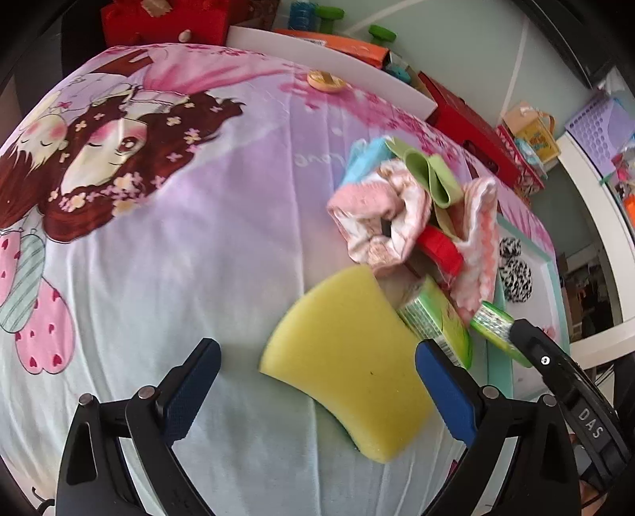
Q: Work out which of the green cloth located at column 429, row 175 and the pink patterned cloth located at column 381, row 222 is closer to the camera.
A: The green cloth sits closer.
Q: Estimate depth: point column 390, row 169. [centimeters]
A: Maybe 15.2 cm.
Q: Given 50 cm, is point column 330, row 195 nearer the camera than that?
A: Yes
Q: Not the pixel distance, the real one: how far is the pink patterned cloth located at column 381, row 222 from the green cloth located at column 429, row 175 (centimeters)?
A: approx 4.4 cm
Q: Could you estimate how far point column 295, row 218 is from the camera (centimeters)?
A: It's roughly 16.2 cm from the lens.
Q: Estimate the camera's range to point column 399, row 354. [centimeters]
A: The depth is 11.9 cm.
